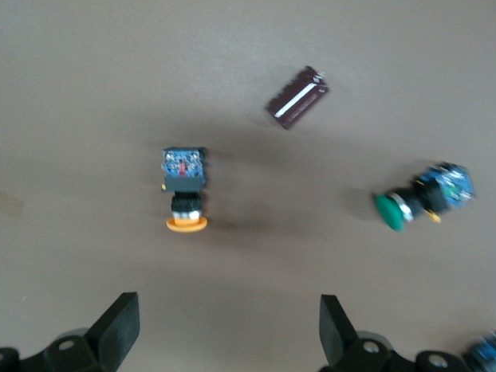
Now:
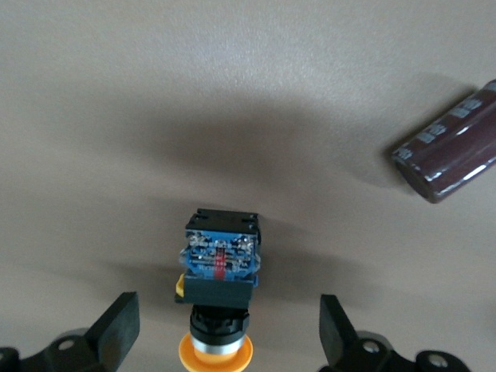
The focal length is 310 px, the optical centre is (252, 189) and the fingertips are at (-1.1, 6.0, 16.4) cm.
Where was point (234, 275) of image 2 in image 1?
[189, 174]
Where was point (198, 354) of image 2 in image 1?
[176, 221]
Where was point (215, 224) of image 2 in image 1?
[179, 149]
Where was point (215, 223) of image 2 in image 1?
[179, 148]
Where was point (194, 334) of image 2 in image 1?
[173, 209]
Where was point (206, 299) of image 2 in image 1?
[177, 188]
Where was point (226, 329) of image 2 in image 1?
[188, 204]
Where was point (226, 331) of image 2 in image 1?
[188, 205]
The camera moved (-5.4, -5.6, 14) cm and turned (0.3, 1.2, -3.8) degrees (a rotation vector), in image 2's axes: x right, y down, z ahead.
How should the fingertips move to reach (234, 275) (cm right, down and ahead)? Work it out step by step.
Same point in image 1: (189, 174)
Lens distortion: small
Corrected for the turn = (189, 174) rotated by (-0.3, -1.2, 3.8) degrees = (183, 171)
Shift in y = 171 - 275 = -104 px
Pixels from centre = 171 - 189 = -18 px
Depth = (focal length · move down - pixels from centre · move ahead) / shift = (310 · (-5.6) - (-18) · 14) / (-104) = (-1736 - (-252)) / (-104) = -1484 / (-104) = 14.3 cm
Right of the camera = (x - centre x) · depth / focal length = (234 - 252) · 14.3 / 310 = -0.8 cm
Down from the camera = (y - centre y) · depth / focal length = (275 - 189) · 14.3 / 310 = 4.0 cm
Offset = (right, down, depth) - fingertips = (-0.8, 4.0, 14.3) - (-1.1, 6.0, 16.4) = (0.3, -2.0, -2.1) cm
Would closing now pinch that exact spot? no
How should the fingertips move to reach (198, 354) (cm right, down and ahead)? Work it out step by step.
Same point in image 1: (176, 221)
Lens distortion: small
Corrected for the turn = (176, 221) rotated by (-0.3, -1.2, 3.8) degrees = (167, 217)
Shift in y = 217 - 354 = -137 px
Pixels from centre = 217 - 189 = 28 px
Depth = (focal length · move down - pixels from centre · move ahead) / shift = (310 · (-5.6) - 28 · 14) / (-137) = (-1736 - 392) / (-137) = -2128 / (-137) = 15.5 cm
Right of the camera ≈ -2.7 cm
Down from the camera ≈ 8.4 cm
Offset = (right, down, depth) - fingertips = (-2.7, 8.4, 15.5) - (-1.1, 6.0, 16.4) = (-1.6, 2.4, -0.9) cm
Would closing now pinch that exact spot? no
